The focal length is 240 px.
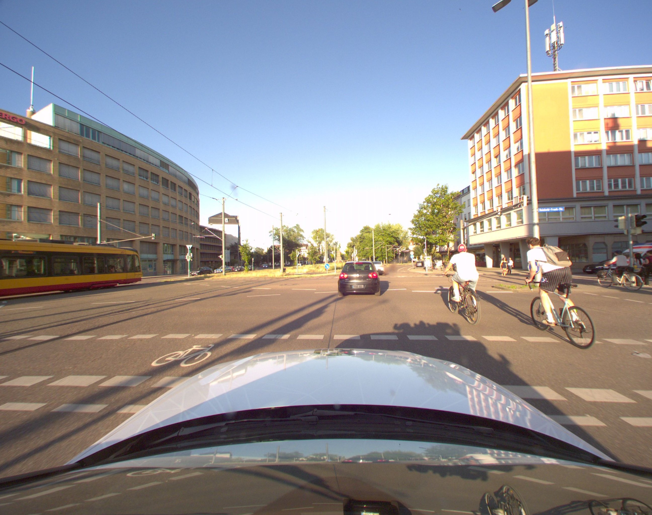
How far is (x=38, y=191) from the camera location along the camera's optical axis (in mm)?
33905

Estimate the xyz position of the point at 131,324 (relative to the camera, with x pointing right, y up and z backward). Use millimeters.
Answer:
(-5158, -1738, -6326)

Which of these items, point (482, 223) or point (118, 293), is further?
point (482, 223)

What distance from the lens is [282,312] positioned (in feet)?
23.3

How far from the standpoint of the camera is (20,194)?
106 ft

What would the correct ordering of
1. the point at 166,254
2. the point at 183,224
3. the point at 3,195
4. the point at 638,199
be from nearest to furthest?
the point at 638,199, the point at 3,195, the point at 166,254, the point at 183,224

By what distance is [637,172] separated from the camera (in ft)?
91.2

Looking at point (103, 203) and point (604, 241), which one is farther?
point (103, 203)

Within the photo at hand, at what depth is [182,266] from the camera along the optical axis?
197ft

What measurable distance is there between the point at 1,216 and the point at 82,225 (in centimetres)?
1263

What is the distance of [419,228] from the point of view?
51270 millimetres

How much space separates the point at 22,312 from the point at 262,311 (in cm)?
871

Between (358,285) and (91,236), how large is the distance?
4916 centimetres

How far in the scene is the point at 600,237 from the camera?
2798 centimetres

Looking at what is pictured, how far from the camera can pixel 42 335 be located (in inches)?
216

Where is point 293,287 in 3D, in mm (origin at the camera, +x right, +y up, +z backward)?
(-2209, -1830, -14365)

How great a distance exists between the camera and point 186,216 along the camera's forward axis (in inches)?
2418

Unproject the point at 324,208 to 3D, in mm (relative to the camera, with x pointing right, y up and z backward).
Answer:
(-1163, 8274, -43357)

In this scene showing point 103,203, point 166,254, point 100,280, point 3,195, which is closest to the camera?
point 100,280

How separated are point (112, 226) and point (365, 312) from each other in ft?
172

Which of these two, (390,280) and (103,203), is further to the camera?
(103,203)

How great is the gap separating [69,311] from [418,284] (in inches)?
598

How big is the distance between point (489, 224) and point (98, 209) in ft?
204
